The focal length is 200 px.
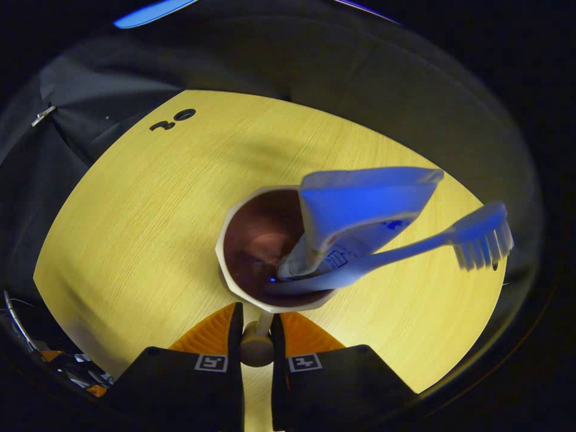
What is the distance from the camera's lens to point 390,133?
1.005 feet

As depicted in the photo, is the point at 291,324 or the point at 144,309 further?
the point at 144,309

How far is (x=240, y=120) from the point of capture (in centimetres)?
32.3

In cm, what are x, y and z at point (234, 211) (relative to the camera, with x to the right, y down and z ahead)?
(-3.0, -0.3, 10.6)

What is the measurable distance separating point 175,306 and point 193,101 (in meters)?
0.495

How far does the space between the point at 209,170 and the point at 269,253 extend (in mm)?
192

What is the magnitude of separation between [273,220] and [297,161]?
0.181m

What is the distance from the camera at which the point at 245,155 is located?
0.285 metres

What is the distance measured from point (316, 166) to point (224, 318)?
25.6 cm

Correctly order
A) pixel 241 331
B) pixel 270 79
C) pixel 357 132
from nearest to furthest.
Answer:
pixel 241 331, pixel 270 79, pixel 357 132

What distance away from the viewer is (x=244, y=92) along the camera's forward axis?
0.350 meters

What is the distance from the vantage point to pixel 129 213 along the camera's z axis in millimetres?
225

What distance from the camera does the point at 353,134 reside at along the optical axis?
0.330 m

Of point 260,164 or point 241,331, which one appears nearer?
point 241,331

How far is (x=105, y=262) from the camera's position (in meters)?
0.187

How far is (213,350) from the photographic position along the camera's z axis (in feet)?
0.226

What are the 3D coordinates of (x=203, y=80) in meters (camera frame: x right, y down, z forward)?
(-0.181, -0.378, 0.321)

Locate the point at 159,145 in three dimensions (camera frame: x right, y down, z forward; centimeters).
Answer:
(-24.0, -16.0, 28.8)

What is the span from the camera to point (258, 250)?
14.9 centimetres

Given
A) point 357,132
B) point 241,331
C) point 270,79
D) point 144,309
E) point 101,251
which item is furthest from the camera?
point 357,132

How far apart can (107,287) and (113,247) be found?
0.074 metres

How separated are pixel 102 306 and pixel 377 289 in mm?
401
